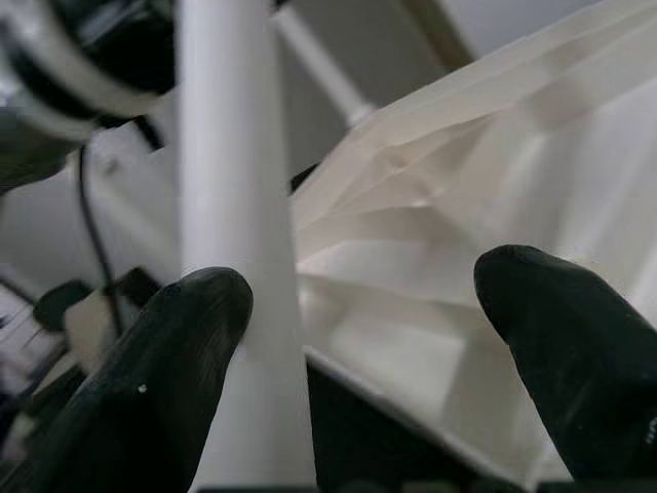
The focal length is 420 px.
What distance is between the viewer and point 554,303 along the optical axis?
2.83 inches

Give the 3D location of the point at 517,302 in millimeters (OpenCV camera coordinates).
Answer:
(38, 13, 84)

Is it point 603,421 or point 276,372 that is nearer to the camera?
point 603,421

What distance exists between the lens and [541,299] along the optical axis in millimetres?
76

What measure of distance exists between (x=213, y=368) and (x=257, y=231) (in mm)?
45

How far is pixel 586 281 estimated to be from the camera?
7.3 centimetres

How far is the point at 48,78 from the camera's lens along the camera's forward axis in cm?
18.2

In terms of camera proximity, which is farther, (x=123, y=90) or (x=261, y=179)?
(x=123, y=90)

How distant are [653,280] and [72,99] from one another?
258 mm

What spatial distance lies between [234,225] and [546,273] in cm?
7.6

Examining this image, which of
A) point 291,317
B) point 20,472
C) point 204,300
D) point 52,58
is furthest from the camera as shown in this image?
point 52,58

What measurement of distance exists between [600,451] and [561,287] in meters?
0.03

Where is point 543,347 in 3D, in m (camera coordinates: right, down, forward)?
(0.038, 0.019, 0.074)

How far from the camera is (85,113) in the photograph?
0.20 metres

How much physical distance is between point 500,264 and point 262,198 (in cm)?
6.5

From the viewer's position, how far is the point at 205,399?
0.07 m

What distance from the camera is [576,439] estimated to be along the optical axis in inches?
2.58

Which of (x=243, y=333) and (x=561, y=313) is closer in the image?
(x=561, y=313)

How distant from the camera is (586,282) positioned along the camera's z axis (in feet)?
0.24

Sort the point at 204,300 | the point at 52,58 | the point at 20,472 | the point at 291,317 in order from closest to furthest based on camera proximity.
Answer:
1. the point at 20,472
2. the point at 204,300
3. the point at 291,317
4. the point at 52,58

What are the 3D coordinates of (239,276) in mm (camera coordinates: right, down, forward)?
(-21, 8, 94)

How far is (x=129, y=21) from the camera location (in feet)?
0.56
